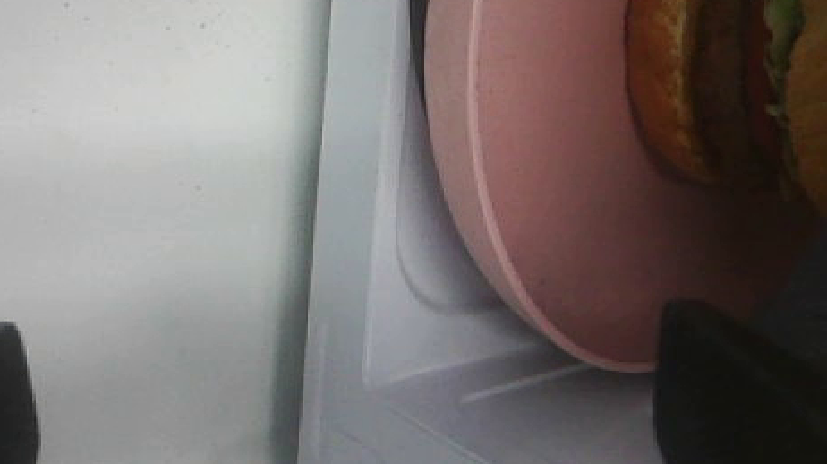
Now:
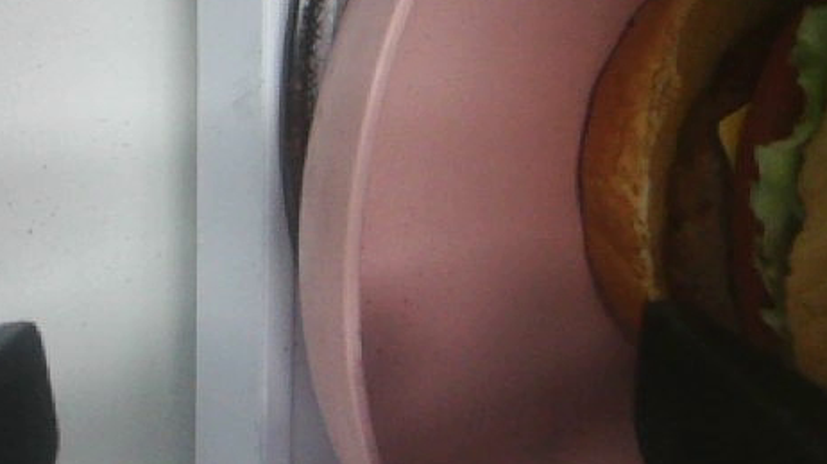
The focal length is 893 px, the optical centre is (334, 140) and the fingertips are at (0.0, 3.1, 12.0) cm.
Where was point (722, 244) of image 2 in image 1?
[738, 59]
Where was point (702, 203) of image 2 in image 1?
[724, 27]
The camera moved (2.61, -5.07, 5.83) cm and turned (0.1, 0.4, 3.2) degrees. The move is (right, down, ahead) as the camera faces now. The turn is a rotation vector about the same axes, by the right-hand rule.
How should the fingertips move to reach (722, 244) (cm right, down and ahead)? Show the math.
Match in image 1: (738, 59)
Lens distortion: small
Without the rotation = (738, 59) rotated by (-0.1, -0.4, -3.2) degrees = (725, 39)
Shift in y = 39 - 244 = -205 px
Pixels from centre = 39 - 140 = -101 px
Depth = (focal length · move down - pixels from centre · move ahead) / shift = (893 · (-5.07) - (-101) · 5.83) / (-205) = (-4527.51 - (-588.83)) / (-205) = -3938.68 / (-205) = 19.2 cm
Right of the camera = (x - centre x) · depth / focal length = (722 - 334) · 19.2 / 893 = 8.3 cm
Down from the camera = (y - centre y) · depth / focal length = (244 - 140) · 19.2 / 893 = 2.2 cm
From the fingertips = (right, down, depth) - fingertips = (8.3, 2.2, 19.2) - (0.0, 3.1, 12.0) = (8.3, -0.9, 7.2) cm
Would closing now pinch that exact spot? no
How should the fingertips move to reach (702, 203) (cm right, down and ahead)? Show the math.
Match in image 1: (724, 27)
Lens distortion: small
Without the rotation = (724, 27) rotated by (-0.1, -0.4, -3.2) degrees = (710, 8)
Shift in y = 8 - 203 = -195 px
Pixels from centre = 8 - 140 = -132 px
Depth = (focal length · move down - pixels from centre · move ahead) / shift = (893 · (-5.07) - (-132) · 5.83) / (-195) = (-4527.51 - (-769.56)) / (-195) = -3757.95 / (-195) = 19.3 cm
Right of the camera = (x - centre x) · depth / focal length = (702 - 334) · 19.3 / 893 = 8.0 cm
Down from the camera = (y - centre y) · depth / focal length = (203 - 140) · 19.3 / 893 = 1.4 cm
From the fingertips = (right, down, depth) - fingertips = (8.0, 1.4, 19.3) - (0.0, 3.1, 12.0) = (8.0, -1.7, 7.3) cm
Would closing now pinch that exact spot? no
